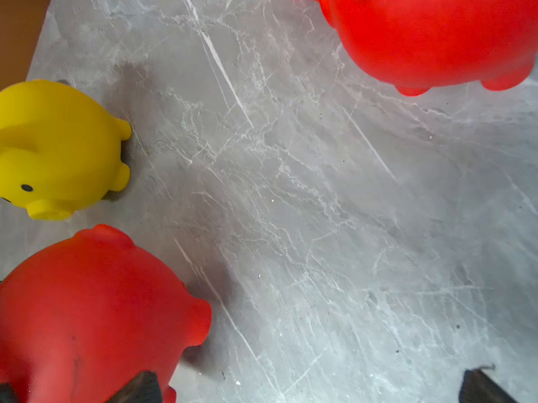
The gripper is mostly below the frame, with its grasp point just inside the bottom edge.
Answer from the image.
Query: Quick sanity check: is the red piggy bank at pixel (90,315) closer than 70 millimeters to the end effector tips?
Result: No
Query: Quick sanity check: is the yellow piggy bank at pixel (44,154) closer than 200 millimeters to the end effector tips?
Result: No
